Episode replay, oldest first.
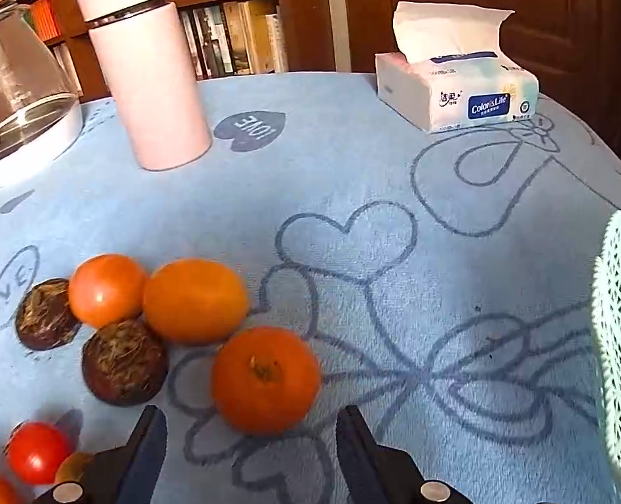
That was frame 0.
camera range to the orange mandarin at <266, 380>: 5 inches
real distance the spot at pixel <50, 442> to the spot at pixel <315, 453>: 4 inches
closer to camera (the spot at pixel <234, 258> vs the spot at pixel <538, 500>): The spot at pixel <538, 500>
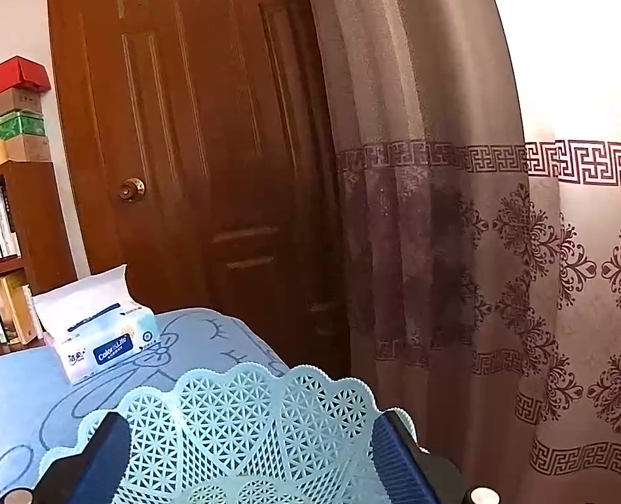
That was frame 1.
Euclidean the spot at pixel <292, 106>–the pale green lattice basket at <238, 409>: 40 inches
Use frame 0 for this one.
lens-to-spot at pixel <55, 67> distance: 13 inches
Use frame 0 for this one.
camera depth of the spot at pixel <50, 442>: 5 inches
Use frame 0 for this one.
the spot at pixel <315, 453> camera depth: 5 inches
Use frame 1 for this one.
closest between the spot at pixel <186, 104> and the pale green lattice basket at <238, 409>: The pale green lattice basket at <238, 409>
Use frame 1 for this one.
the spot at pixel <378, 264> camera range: 32 inches
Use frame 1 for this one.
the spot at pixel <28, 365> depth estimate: 16 inches
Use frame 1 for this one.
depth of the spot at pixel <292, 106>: 44 inches
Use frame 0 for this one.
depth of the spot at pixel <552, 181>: 10 inches
